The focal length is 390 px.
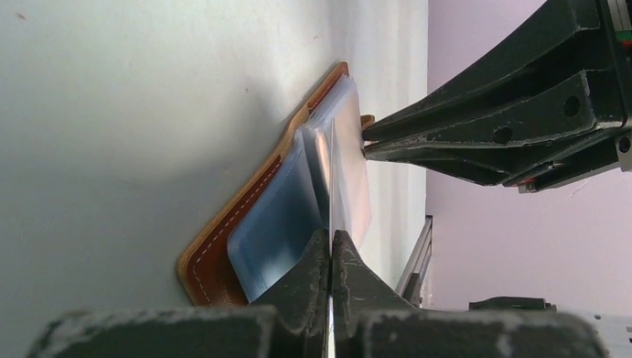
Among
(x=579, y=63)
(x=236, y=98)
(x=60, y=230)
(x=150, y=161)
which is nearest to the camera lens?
(x=60, y=230)

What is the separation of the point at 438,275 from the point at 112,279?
710 mm

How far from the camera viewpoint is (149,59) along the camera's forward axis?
0.098 metres

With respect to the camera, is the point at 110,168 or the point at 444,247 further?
the point at 444,247

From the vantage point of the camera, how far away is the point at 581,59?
0.152 meters

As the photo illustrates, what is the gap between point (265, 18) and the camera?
14.9cm

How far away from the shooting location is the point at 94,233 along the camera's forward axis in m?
0.085

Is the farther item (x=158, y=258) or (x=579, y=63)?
(x=579, y=63)

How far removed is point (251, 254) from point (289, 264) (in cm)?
2.7

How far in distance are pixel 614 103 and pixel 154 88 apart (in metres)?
0.149

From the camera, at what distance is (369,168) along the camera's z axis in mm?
297

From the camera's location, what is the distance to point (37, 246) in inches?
2.93

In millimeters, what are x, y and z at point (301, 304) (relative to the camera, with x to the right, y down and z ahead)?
(-3, 26, 79)

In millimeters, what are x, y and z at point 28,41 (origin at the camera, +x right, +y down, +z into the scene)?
(-51, -24, 73)

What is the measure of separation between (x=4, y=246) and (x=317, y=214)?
11.9cm

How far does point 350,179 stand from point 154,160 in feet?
0.402

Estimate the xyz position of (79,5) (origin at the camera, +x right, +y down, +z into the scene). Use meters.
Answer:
(-0.047, -0.034, 0.081)

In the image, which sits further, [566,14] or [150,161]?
[566,14]

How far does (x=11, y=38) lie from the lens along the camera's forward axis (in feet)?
0.231

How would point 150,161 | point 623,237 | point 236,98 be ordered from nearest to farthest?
point 150,161
point 236,98
point 623,237

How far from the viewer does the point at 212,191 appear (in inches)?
4.79

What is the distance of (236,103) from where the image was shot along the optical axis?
5.21 inches
